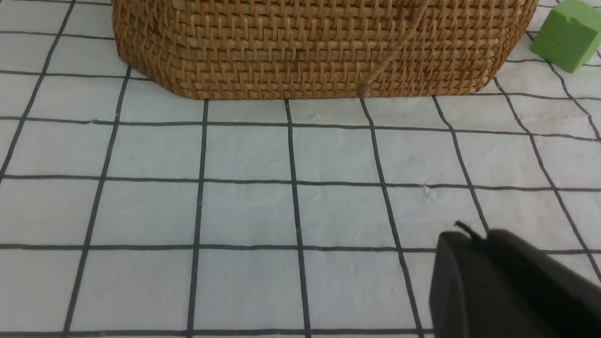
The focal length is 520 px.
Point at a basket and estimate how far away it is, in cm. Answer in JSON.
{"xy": [329, 11], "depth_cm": 26.7}
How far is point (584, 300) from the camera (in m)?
0.084
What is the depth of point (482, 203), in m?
0.263
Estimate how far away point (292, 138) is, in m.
0.283
